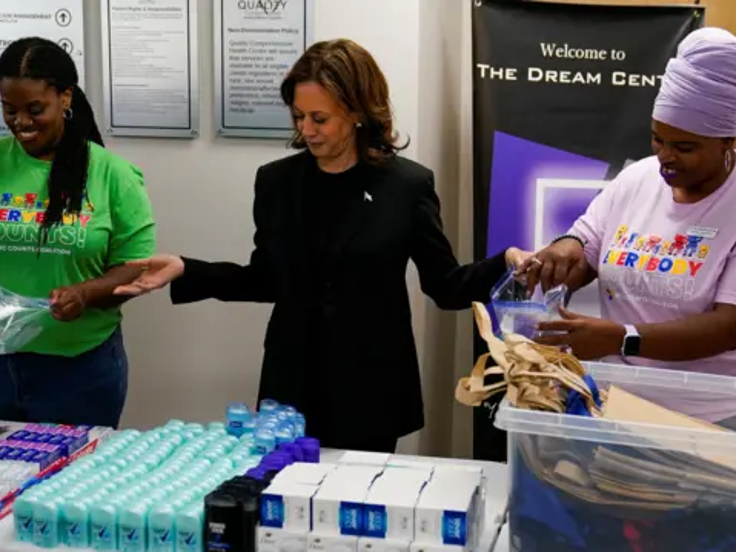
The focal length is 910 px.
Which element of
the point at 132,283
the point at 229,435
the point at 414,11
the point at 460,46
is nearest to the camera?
the point at 229,435

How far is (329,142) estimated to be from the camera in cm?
220

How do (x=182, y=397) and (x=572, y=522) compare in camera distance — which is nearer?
(x=572, y=522)

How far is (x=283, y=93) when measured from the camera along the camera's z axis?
2.27 m

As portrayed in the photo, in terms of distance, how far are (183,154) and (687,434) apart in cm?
224

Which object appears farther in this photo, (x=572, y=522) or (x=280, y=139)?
(x=280, y=139)

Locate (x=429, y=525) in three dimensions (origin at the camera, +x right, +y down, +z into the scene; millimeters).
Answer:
(99, 400, 1460)

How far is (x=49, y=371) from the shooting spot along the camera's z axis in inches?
91.5

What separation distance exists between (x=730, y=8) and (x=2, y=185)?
253cm

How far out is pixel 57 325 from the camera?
2299mm

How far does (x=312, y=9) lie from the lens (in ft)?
9.75

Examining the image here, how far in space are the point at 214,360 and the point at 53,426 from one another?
4.03 ft

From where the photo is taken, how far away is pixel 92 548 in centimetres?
157

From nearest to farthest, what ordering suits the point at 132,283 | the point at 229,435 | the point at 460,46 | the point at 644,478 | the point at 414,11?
the point at 644,478, the point at 229,435, the point at 132,283, the point at 414,11, the point at 460,46

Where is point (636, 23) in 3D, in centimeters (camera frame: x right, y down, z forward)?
(91, -85, 305)

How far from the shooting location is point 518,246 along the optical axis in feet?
10.5

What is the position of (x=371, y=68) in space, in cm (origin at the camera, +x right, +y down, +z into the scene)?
(1, -51, 224)

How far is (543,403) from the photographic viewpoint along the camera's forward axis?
1.43 meters

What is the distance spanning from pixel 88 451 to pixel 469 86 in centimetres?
216

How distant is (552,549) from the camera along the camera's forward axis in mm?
1398

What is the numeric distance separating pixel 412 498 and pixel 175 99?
6.63ft

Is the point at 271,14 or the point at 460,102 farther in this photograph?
the point at 460,102

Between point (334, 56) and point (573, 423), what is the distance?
1.18 metres
